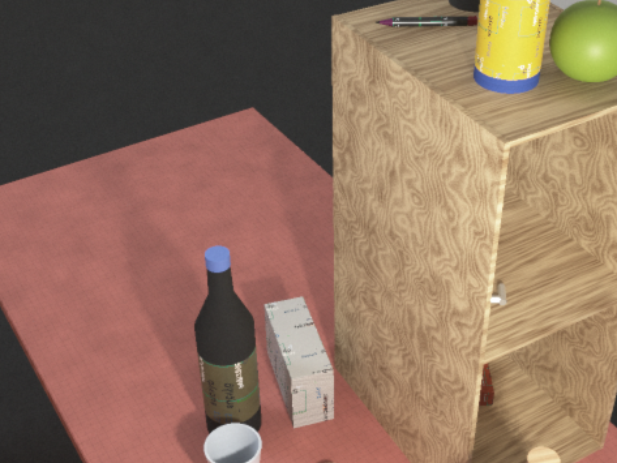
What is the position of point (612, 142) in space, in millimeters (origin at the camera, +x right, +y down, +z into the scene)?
(344, -100, 1053)

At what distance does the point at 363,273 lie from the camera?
1.205m

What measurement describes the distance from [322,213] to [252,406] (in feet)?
1.717

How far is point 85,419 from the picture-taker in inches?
52.63

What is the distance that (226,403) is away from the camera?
1.245 metres

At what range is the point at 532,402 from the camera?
1.328 metres

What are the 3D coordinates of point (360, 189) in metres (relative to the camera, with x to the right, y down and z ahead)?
(0.063, -0.050, 1.135)

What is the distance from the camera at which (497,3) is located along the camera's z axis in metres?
0.864

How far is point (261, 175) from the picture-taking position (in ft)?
5.936

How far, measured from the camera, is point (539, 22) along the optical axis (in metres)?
0.874

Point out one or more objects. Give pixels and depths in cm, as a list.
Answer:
- bottle (226, 350): 118.6 cm
- cup (231, 453): 123.1 cm
- box (299, 361): 127.7 cm

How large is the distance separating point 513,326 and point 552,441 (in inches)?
11.81

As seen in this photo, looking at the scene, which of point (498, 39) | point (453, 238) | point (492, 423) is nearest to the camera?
point (498, 39)

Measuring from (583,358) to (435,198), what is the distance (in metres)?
0.394

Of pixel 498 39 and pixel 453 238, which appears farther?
pixel 453 238

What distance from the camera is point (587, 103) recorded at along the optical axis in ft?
2.935

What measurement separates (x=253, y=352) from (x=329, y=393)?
0.135 meters
